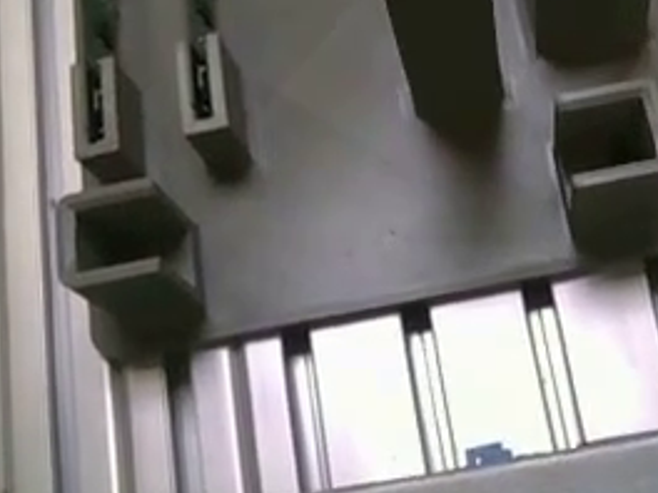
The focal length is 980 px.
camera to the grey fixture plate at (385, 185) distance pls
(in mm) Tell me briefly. The range from the camera to the grey fixture plate at (385, 185) is 322mm.
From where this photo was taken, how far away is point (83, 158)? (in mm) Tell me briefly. In this image, the depth of point (83, 158) is roughly 321mm.
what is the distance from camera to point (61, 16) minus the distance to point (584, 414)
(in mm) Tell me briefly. With point (584, 414) set to zero depth, point (61, 16) sits at 99mm.
